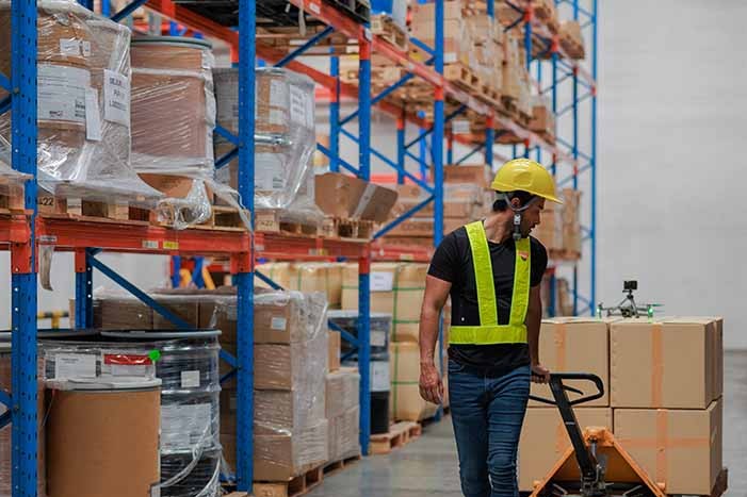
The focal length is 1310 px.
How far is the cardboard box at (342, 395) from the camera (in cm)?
946.9
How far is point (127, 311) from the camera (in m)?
8.289
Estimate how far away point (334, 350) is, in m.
9.555
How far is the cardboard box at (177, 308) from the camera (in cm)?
818.0
